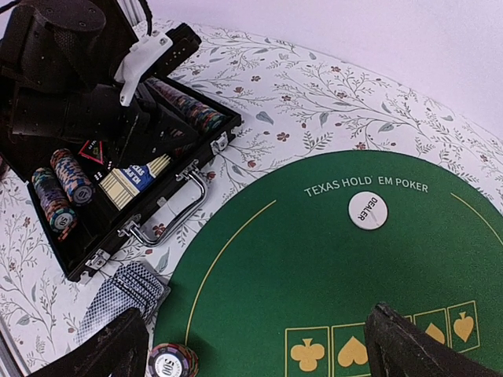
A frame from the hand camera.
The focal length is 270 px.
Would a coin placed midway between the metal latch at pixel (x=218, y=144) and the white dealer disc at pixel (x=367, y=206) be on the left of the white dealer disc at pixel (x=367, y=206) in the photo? Yes.
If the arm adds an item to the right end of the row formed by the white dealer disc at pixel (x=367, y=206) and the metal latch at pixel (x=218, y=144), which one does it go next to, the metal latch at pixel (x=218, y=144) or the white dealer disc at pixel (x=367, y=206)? The white dealer disc.
